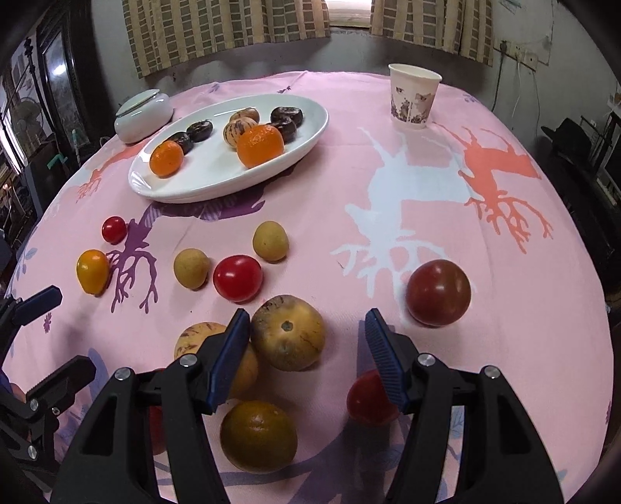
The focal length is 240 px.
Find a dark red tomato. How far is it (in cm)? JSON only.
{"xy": [238, 275], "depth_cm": 14.1}
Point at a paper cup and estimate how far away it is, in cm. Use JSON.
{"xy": [412, 84], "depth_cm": 21.7}
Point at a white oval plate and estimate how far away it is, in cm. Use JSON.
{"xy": [212, 170], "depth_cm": 24.0}
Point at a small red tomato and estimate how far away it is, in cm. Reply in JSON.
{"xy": [438, 287], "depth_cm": 11.4}
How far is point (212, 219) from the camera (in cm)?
20.1
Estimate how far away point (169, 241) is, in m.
0.19
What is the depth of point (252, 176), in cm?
18.5
